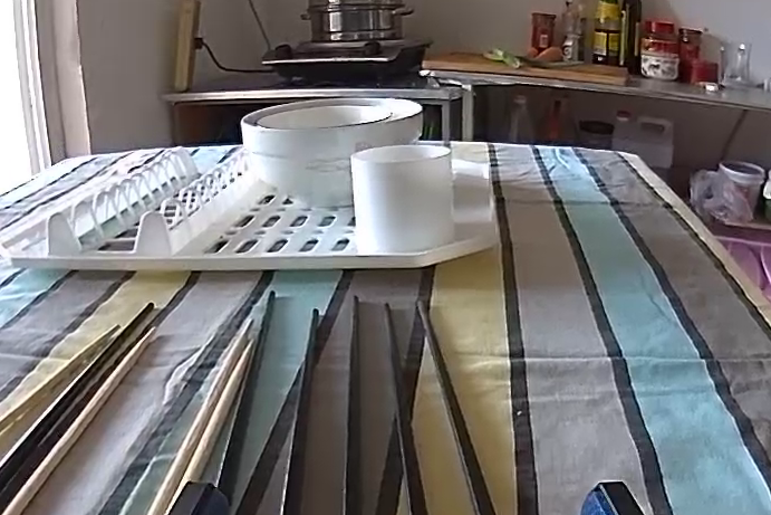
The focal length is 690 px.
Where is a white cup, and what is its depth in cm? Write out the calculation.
Pixel: (401, 186)
Opposite edges: (354, 202), (452, 196)
Span in pixels = √((452 - 354)² + (202 - 196)²) = 98 px
Physical span ≈ 6.4 cm
Depth = focal length × physical span / span in pixels = 690 × 6.4 / 98 = 45.1 cm
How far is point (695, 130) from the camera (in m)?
1.648
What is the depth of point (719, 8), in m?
1.512
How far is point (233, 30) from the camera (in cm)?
176.1
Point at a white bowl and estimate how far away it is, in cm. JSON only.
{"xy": [301, 145], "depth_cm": 50.9}
